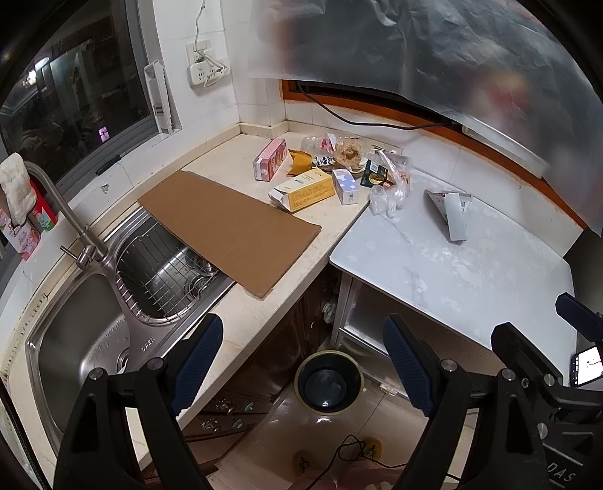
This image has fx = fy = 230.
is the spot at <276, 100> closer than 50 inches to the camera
yes
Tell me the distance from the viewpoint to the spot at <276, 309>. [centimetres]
32.2
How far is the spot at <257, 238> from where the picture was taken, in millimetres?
399
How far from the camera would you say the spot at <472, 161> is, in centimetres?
41.4
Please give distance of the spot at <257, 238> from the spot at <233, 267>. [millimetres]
69
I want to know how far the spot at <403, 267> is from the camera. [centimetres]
35.5
